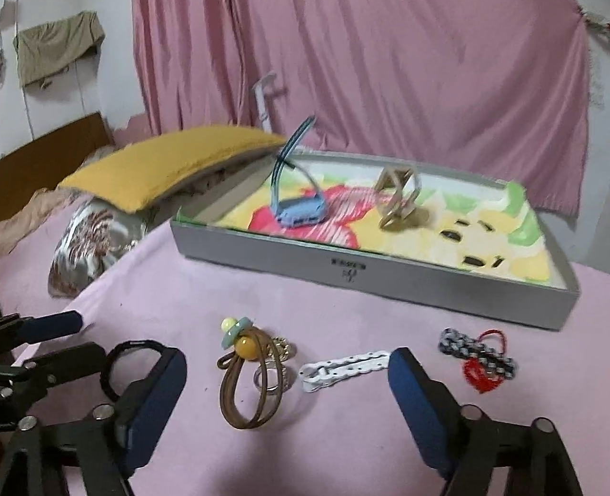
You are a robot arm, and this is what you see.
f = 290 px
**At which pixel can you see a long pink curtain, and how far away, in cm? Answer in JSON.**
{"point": [378, 62], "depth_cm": 104.9}

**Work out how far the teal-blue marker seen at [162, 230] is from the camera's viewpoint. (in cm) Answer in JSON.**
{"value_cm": null}

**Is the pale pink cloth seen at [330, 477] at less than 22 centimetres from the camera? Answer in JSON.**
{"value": true}

